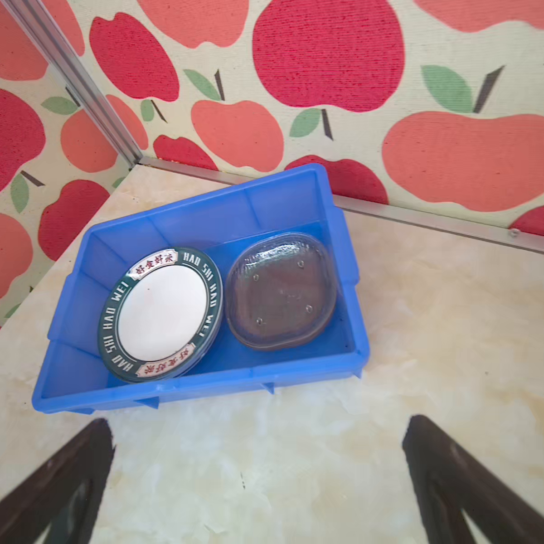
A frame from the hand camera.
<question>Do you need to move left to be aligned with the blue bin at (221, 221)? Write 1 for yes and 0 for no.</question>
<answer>1</answer>
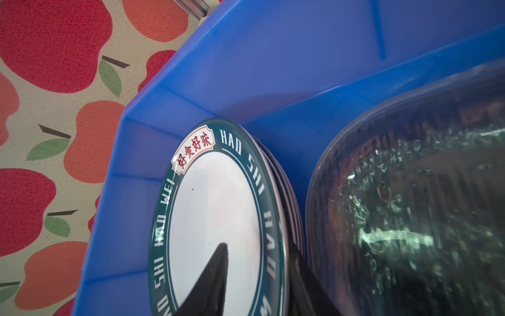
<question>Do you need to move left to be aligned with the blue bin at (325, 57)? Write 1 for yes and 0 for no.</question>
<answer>0</answer>
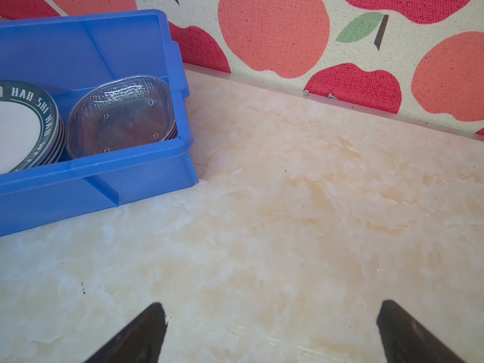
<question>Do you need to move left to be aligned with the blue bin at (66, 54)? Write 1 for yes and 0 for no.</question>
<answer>1</answer>
